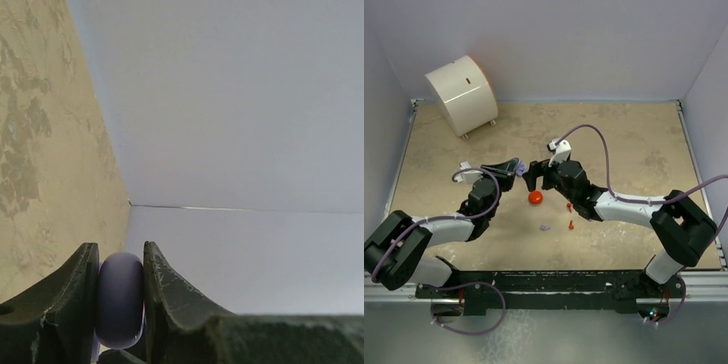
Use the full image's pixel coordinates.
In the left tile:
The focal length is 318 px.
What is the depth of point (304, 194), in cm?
82.8
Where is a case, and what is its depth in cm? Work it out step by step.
Pixel: (121, 301)
Edges: (117, 349), (124, 252)
Size in pixels = sqrt((124 - 117)^2 + (349 - 252)^2) = 97 px
Real size: about 3.8 cm
Depth = focal length * real size / size in pixels = 318 * 3.8 / 97 = 12.5 cm
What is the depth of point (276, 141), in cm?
67.8
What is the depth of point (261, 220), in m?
0.90
